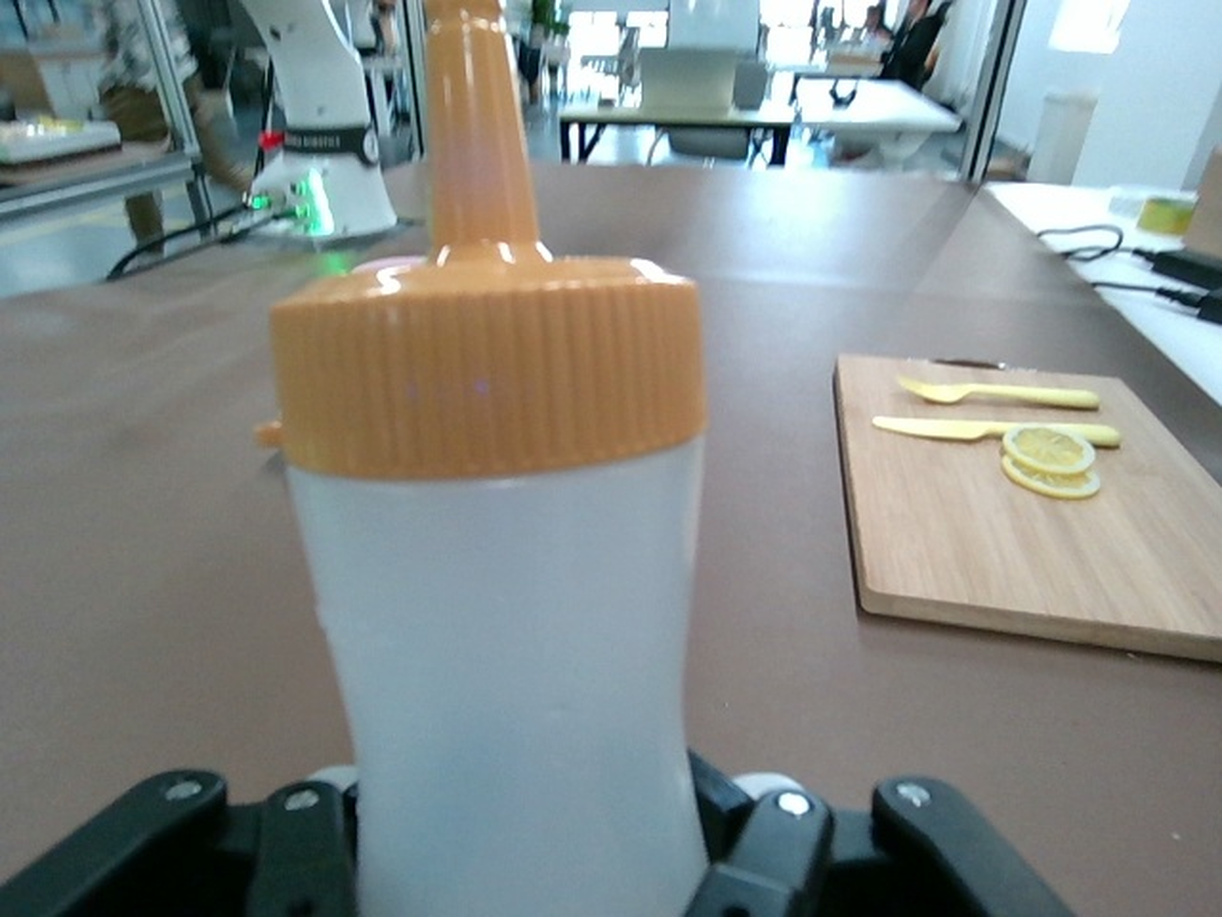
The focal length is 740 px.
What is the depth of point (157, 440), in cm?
55.6
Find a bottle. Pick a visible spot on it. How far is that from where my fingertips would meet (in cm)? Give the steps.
Where the fingertips would meet: at (567, 730), depth ≈ 16.4 cm
Bottle: at (493, 402), depth ≈ 7.0 cm
Forward = object depth - fingertip depth = 7.0 - 16.4 = -9.4 cm
Right of the fingertips ≈ -0.1 cm
Down from the fingertips ≈ -6.5 cm
Total distance = sqrt(forward^2 + right^2 + down^2) = sqrt((-9.4)^2 + (-0.1)^2 + (-6.5)^2) = 11.4 cm
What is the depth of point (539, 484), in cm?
7.3
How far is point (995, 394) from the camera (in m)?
0.581
